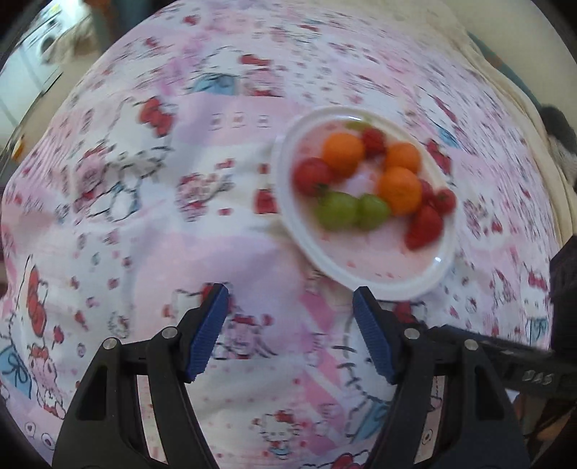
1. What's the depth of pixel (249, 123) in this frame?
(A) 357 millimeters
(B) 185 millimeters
B
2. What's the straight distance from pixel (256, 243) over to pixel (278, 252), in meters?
0.017 meters
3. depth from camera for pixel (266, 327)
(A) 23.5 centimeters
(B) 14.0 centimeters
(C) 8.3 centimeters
B
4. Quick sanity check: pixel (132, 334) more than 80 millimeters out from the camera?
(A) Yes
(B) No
A
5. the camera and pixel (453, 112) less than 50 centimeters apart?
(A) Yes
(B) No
A
